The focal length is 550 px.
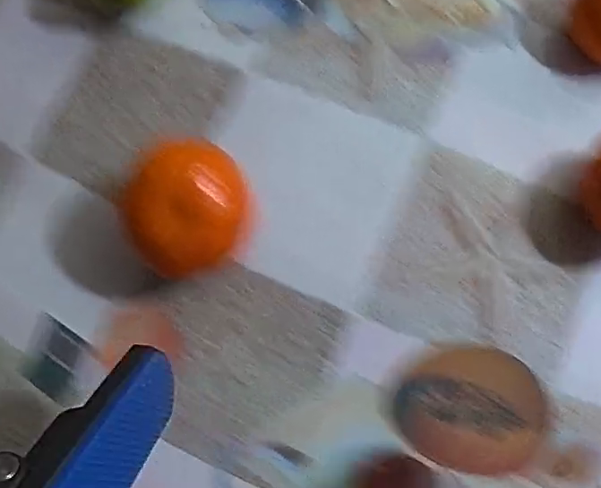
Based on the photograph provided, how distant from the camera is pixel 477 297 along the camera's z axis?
164mm

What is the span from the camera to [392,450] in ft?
0.517

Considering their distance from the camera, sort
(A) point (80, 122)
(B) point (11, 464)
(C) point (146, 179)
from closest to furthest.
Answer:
(B) point (11, 464), (C) point (146, 179), (A) point (80, 122)

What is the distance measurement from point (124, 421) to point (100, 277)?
91mm

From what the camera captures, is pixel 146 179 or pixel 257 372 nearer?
pixel 146 179

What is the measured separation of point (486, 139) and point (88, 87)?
14.7cm

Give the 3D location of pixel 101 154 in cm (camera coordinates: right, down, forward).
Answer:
(-7.2, -3.0, 18.7)

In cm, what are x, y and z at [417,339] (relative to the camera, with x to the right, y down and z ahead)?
(3.5, 3.0, 16.3)

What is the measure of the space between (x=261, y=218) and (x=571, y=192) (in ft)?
0.339

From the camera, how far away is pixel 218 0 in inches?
7.67

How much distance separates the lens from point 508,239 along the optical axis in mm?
166

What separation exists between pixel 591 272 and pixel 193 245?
124mm

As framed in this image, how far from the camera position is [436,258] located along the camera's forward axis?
167 millimetres

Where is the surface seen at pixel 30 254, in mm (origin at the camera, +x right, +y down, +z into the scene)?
(-98, 6, 181)

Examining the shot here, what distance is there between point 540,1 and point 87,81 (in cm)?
17.7

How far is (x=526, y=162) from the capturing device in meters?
0.170

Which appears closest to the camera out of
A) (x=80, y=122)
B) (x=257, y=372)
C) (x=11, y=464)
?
(x=11, y=464)

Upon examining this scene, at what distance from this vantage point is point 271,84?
0.607 ft

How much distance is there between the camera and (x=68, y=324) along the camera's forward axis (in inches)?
6.87

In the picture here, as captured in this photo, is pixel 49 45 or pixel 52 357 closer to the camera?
pixel 52 357

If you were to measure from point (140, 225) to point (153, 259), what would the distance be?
0.010 metres

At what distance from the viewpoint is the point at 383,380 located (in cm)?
16.2

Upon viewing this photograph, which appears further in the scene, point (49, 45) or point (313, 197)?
point (49, 45)
